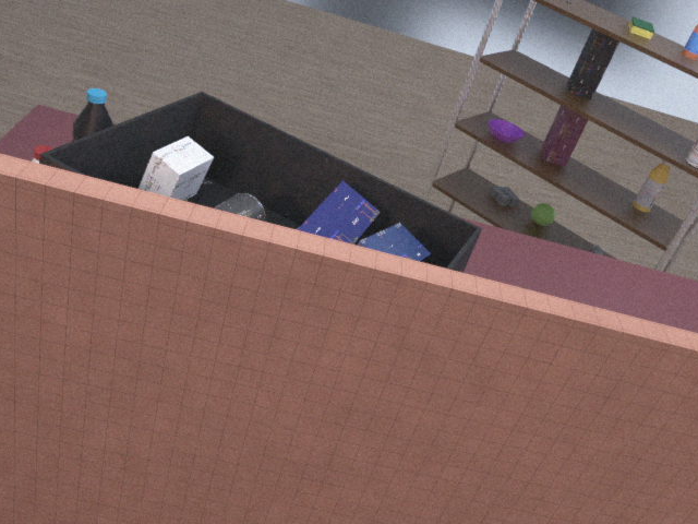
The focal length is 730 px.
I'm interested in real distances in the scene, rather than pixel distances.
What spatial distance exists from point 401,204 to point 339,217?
134mm

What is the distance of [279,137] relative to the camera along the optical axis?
1.368 m

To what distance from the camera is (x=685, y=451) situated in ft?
1.668

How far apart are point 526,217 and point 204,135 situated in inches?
54.07

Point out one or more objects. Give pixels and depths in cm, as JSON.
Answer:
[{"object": "box", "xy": [177, 169], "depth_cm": 120.3}]

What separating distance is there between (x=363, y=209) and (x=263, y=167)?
0.251 metres

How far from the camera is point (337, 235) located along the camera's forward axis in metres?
1.221

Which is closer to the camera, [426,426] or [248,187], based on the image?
[426,426]

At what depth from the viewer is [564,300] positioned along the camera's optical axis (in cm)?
46.3

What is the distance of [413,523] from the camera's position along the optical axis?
57.1 centimetres

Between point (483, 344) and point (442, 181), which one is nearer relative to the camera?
point (483, 344)

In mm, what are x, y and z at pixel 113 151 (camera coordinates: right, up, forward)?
(-396, 186, 1240)

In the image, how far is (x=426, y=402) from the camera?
0.496 metres

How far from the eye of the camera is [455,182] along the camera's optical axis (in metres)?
2.557

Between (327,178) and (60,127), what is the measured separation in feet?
1.892

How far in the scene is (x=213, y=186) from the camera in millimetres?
1468

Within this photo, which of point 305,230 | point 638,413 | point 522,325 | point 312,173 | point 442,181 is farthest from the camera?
point 442,181

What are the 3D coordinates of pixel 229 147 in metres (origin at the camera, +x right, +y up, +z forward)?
(-0.233, 0.223, 1.432)
